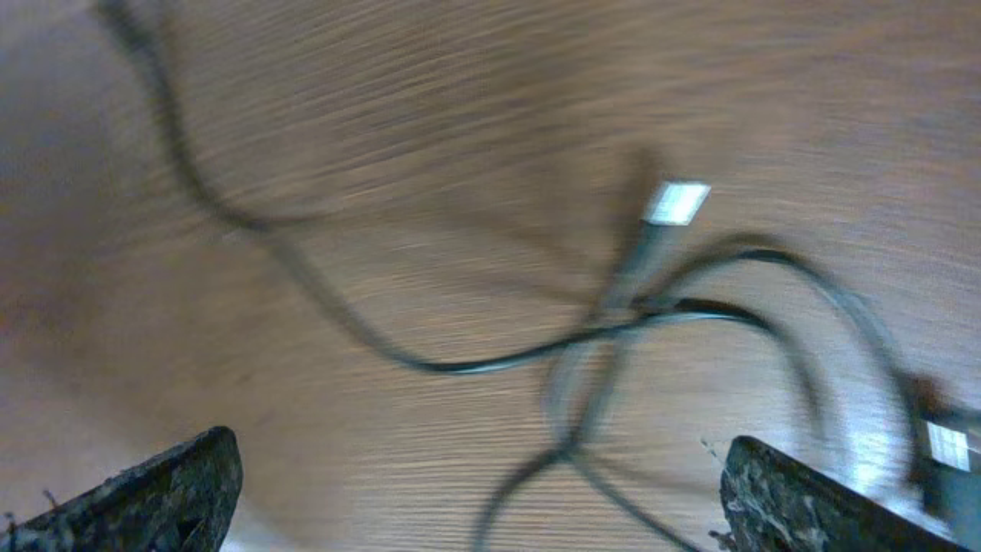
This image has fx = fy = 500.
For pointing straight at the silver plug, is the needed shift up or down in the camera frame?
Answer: Up.
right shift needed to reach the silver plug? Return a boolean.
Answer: True
